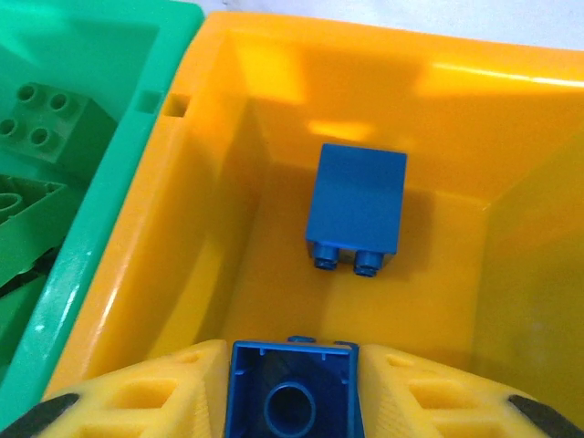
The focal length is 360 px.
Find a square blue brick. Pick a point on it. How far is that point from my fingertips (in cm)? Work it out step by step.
Where the fingertips would meet: at (294, 360), depth: about 9.3 cm
Square blue brick: at (358, 198), depth: about 12.6 cm
Forward = object depth - fingertip depth = 12.6 - 9.3 = 3.3 cm
Right of the fingertips: about 2.3 cm
Down from the fingertips: about -4.4 cm
Total distance = sqrt(forward^2 + right^2 + down^2) = sqrt(3.3^2 + 2.3^2 + (-4.4)^2) = 6.0 cm
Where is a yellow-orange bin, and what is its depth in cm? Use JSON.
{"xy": [205, 260], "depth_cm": 11.8}
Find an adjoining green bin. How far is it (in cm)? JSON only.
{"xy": [112, 52], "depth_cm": 11.9}
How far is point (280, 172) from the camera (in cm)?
16.5
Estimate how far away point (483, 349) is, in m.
0.131
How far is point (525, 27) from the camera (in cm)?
17.9
